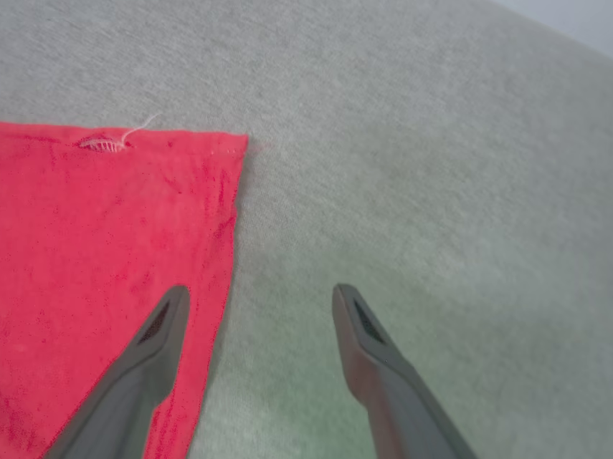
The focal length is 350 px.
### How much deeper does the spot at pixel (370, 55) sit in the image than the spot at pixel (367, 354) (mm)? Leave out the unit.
152

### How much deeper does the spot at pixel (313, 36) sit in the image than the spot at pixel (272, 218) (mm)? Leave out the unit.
36

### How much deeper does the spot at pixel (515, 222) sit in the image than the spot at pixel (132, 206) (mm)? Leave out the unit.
40

